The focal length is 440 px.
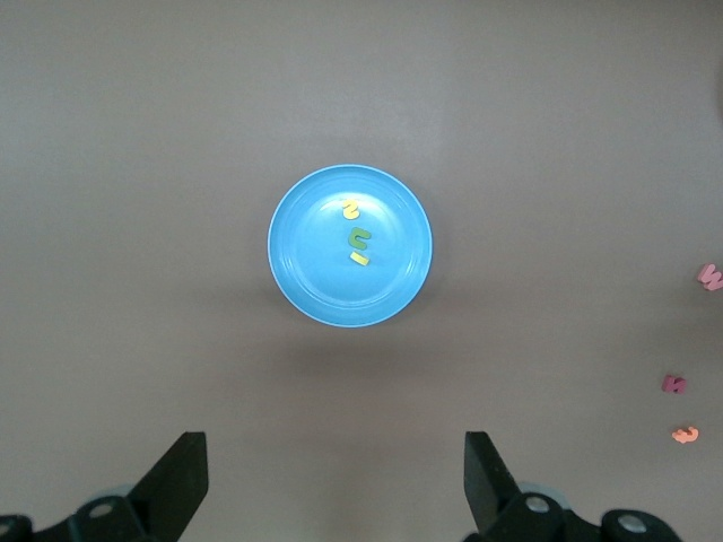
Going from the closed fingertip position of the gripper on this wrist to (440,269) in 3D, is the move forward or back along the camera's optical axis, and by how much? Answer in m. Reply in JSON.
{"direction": "forward", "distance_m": 0.392}

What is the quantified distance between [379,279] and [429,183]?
134 mm

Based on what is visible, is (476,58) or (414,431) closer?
(476,58)

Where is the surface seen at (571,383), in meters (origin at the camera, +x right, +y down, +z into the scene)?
(0.277, 0.145, 0.585)

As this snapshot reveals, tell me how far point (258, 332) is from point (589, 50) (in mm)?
531

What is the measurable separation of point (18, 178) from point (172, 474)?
1.907ft

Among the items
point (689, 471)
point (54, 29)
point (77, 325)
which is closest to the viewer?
point (54, 29)

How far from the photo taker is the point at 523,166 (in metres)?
0.54

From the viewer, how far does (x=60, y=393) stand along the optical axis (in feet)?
1.91

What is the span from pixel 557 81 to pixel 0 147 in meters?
0.68

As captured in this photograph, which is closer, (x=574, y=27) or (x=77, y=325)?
(x=574, y=27)

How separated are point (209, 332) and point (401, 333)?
25.0 cm

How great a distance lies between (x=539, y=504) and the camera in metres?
0.10

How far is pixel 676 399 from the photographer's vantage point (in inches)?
23.24

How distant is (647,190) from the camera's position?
541 mm

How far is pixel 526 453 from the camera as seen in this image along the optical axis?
0.60m

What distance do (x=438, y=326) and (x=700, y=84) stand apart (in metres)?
0.43

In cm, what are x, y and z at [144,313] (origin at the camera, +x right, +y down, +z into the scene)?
(-28.6, 4.9, 56.4)

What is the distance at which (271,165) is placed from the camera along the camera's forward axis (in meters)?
0.53

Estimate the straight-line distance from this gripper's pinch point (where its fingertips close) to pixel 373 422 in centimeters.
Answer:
45.1

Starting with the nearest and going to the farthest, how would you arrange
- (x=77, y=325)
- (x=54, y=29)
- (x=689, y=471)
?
(x=54, y=29)
(x=77, y=325)
(x=689, y=471)

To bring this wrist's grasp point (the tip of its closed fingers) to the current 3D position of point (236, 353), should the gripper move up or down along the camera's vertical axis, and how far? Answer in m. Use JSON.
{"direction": "down", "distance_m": 0.040}

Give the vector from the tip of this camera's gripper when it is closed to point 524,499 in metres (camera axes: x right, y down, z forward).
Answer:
(0.050, -0.007, -0.057)

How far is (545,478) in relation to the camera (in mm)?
610

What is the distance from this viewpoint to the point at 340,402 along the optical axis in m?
0.59

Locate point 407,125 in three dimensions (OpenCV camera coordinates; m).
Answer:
(0.051, -0.181, 0.526)

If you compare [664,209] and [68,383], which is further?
[68,383]
